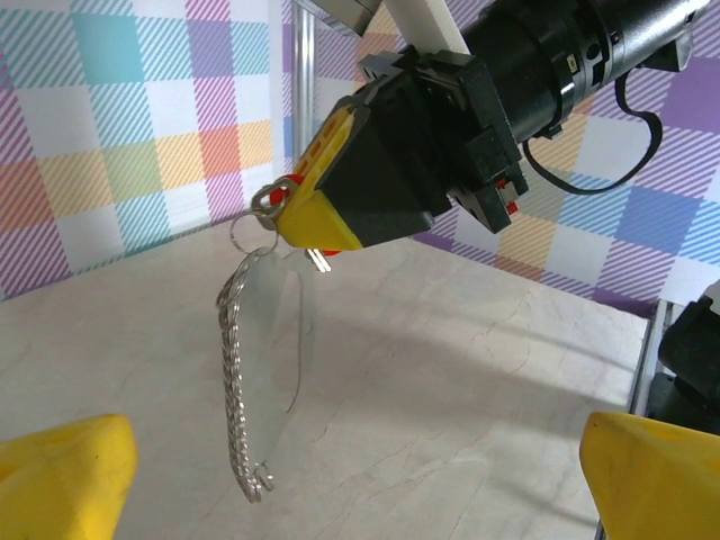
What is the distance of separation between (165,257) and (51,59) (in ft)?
1.007

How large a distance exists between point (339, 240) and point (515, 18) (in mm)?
115

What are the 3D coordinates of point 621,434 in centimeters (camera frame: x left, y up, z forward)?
(-5.0, -3.0, 8.1)

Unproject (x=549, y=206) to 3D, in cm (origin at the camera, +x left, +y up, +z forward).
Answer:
(-33.1, 11.0, 74.3)

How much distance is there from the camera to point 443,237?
0.885 meters

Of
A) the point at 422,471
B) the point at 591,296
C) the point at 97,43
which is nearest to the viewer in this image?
the point at 422,471

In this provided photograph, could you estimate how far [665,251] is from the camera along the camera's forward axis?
0.663 metres

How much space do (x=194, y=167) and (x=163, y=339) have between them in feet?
1.253

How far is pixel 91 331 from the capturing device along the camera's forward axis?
0.539m

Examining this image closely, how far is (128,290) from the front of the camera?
0.624 m

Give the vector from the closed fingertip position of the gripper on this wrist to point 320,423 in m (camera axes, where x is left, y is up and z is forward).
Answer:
(0.034, -0.115, 0.344)

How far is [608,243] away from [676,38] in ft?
1.935

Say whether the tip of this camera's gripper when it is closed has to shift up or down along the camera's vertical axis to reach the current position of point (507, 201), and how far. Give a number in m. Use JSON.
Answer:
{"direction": "up", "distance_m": 0.063}

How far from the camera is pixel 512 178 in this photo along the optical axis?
175 millimetres

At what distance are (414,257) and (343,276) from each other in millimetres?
143

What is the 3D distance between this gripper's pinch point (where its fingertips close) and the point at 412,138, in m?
0.129

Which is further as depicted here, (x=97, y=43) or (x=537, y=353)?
(x=97, y=43)

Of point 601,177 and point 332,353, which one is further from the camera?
point 601,177

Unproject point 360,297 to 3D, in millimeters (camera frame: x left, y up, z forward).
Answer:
(-10, -38, 644)

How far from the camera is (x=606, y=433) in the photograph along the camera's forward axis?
0.281 feet

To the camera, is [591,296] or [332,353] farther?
[591,296]

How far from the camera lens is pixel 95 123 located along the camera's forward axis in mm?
637

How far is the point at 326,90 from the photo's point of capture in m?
0.924

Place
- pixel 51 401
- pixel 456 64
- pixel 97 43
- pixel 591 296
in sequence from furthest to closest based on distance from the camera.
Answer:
pixel 591 296 → pixel 97 43 → pixel 51 401 → pixel 456 64

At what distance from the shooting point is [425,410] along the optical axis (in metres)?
0.462

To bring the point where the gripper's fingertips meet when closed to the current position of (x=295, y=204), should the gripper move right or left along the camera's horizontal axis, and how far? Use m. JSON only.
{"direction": "left", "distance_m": 0.026}

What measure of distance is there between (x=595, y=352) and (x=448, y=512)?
320 mm
